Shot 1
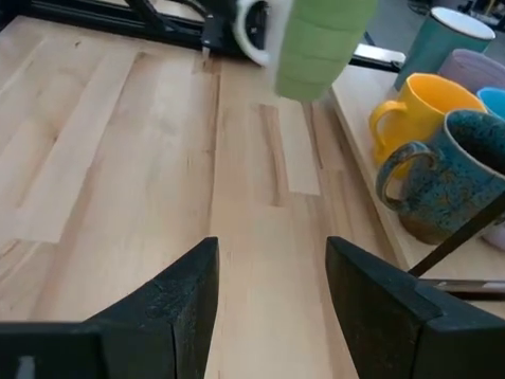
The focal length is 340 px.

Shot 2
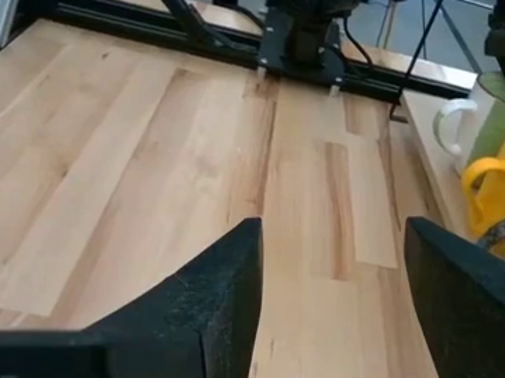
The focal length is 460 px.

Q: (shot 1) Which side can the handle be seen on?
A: right
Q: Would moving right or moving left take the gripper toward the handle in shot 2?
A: right
